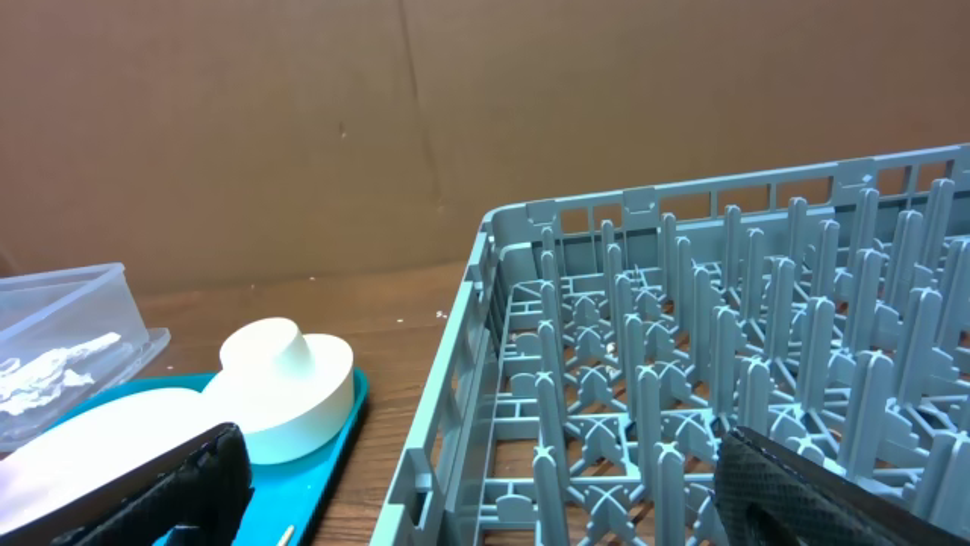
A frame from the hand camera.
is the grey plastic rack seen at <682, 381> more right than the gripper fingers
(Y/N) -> Y
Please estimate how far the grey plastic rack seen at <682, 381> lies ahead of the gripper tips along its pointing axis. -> 21.9 centimeters
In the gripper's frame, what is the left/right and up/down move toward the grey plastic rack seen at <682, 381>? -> right: 14.5 centimeters / down: 14.8 centimeters
